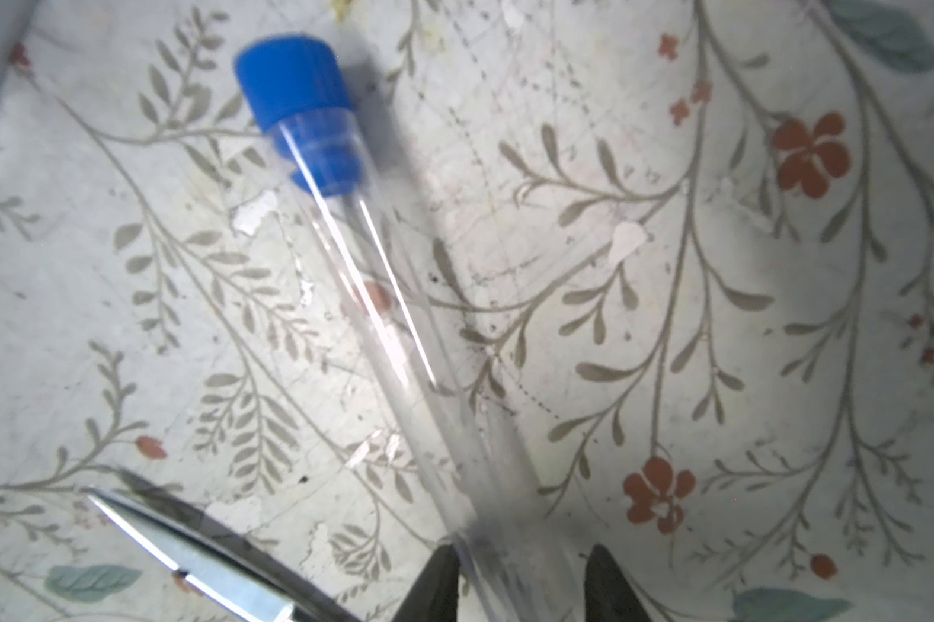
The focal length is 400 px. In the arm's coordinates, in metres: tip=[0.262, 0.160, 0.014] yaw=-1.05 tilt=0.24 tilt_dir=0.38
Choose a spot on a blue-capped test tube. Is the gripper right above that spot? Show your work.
Blue-capped test tube: pixel (517, 569)
Spot straight below the gripper: (517, 550)
Offset right in the image ≈ -0.001 m
Offset up in the image ≈ -0.005 m
Image right, in the arm's axes = (cos(yaw), sin(yaw)) = (cos(-1.05), sin(-1.05)) = (0.498, -0.867)
Image up, in the arm's axes = (-sin(yaw), cos(yaw)) = (0.867, 0.498)
Move = offset right × image right + offset up × image up = -0.001 × (0.498, -0.867) + (-0.005) × (0.867, 0.498) = (-0.005, -0.002) m
Goal = tip + move = (0.262, 0.160) + (-0.005, -0.002) = (0.257, 0.158) m
Distance to move = √((-0.005)² + (-0.002)²) = 0.005 m
Lined up (within 0.02 m)? 0.005 < 0.02, so yes
